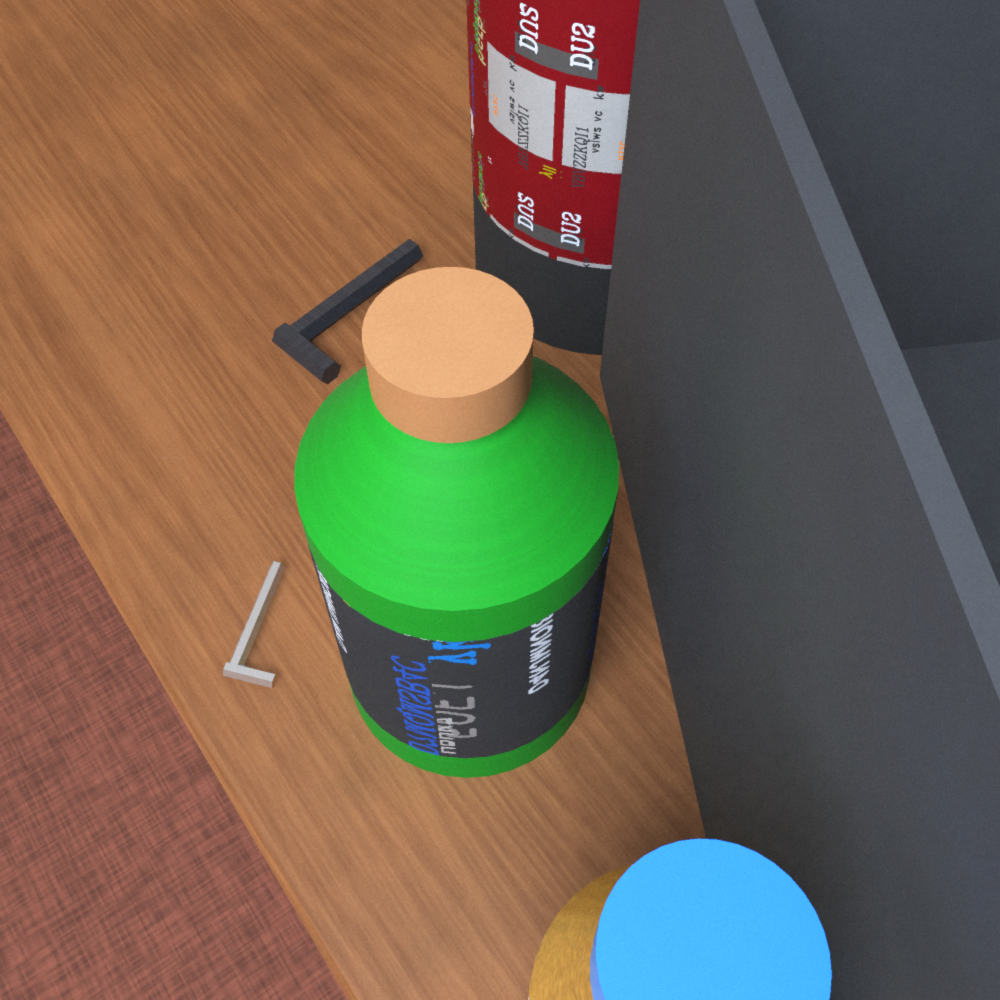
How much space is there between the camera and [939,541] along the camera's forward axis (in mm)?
137

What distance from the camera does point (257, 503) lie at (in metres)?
0.342

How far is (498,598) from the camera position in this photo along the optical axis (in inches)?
8.48

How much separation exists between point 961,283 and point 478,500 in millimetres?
209

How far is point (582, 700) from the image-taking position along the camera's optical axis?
303 millimetres

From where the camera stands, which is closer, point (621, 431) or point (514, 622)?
point (514, 622)

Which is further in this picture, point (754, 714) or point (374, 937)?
point (374, 937)

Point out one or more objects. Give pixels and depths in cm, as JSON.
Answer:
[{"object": "hex key", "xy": [251, 632], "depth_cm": 31.5}]

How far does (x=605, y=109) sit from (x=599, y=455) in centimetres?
11.2

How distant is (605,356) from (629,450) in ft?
0.124

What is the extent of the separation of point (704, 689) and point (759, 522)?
0.239 feet

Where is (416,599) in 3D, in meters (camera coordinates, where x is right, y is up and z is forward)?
(-0.016, -0.019, 0.215)

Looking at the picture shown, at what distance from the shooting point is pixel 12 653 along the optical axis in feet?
3.425

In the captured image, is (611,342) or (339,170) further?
(339,170)

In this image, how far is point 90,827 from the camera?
3.140 ft

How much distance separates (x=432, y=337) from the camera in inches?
7.75

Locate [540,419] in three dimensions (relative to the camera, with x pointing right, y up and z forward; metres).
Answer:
(0.008, 0.015, 0.212)

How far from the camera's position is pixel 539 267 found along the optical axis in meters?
0.347
